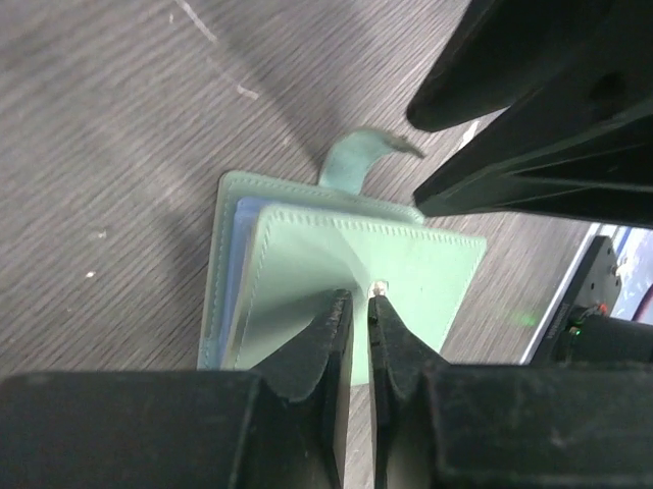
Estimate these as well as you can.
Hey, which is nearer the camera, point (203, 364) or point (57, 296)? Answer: point (57, 296)
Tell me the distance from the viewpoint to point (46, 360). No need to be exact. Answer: 128mm
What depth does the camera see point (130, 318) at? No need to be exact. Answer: 140mm
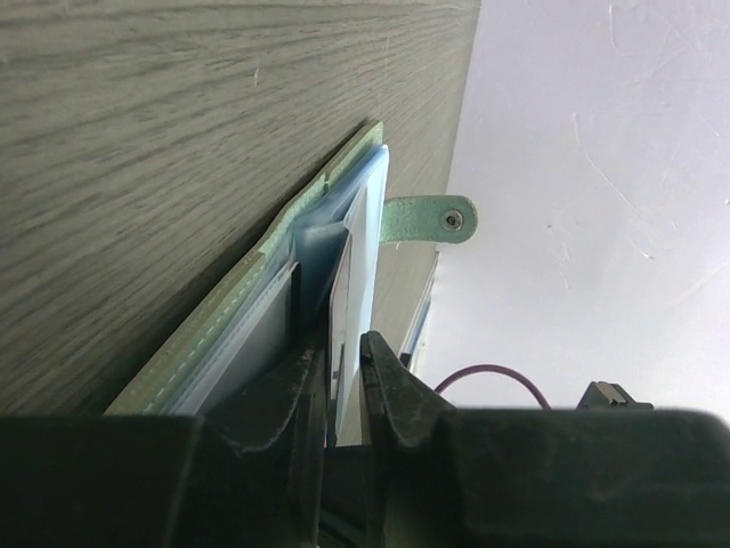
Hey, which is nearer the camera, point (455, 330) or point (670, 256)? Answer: point (670, 256)
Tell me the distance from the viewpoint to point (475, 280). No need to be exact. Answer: 669mm
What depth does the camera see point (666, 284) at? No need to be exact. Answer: 601mm
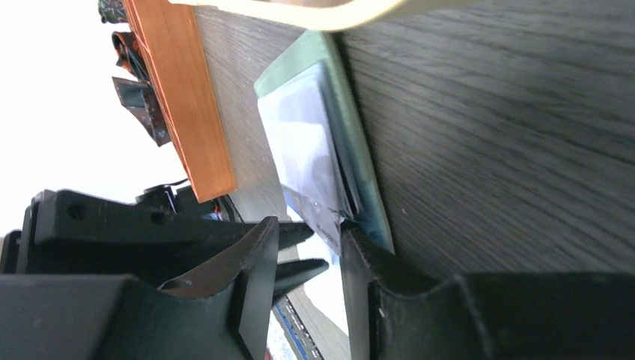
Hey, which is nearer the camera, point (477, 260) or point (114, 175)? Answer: point (477, 260)
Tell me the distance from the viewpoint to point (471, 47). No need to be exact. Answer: 71mm
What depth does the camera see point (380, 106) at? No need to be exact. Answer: 106mm
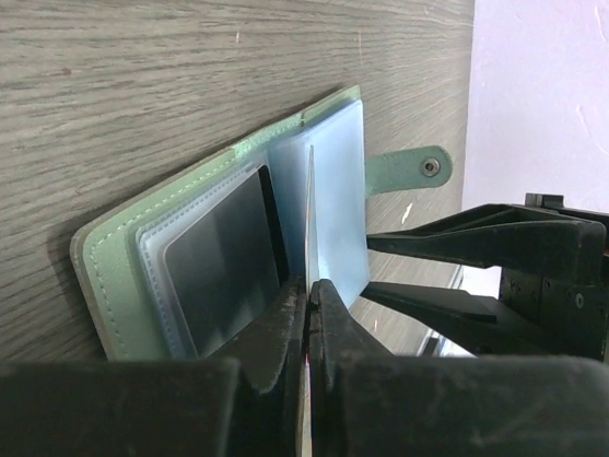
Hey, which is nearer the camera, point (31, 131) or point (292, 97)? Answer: point (31, 131)
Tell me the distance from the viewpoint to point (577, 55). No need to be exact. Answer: 521mm
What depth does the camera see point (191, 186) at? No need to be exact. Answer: 123mm
